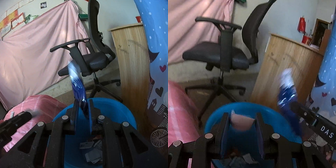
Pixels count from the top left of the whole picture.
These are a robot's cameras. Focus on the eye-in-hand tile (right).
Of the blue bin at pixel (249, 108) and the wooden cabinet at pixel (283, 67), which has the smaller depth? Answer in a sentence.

It's the blue bin.

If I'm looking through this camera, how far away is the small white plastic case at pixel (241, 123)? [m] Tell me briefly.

Somewhere near 0.12 m.

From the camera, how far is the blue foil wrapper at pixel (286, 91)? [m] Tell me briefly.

Approximately 0.19 m.

